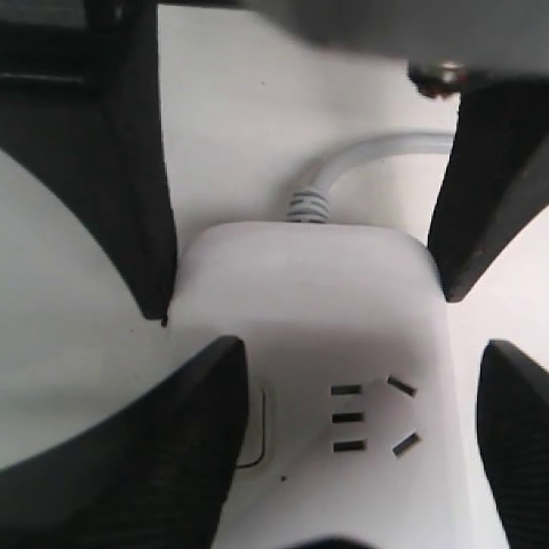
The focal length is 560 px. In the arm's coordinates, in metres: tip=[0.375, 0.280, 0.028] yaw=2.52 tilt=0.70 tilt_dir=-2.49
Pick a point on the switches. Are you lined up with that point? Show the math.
Switches: at (256, 428)
Going straight down, the gripper lands at: (347, 409)
Error right in the image ~ -0.020 m
Error up in the image ~ -0.005 m
Image right, in the arm's axes = (cos(yaw), sin(yaw)) = (cos(2.52), sin(2.52)) = (-0.813, 0.582)
Image up, in the arm's axes = (-sin(yaw), cos(yaw)) = (-0.582, -0.813)
Move = error right * image right + error up * image up = -0.020 * (-0.813, 0.582) + (-0.005) * (-0.582, -0.813) = (0.019, -0.008) m
Target = tip + move = (0.375, 0.280) + (0.019, -0.008) = (0.394, 0.272) m
Length of the move = sqrt(0.019**2 + (-0.008)**2) = 0.021 m
Lined up (within 0.02 m)? 0.021 >= 0.02, so no
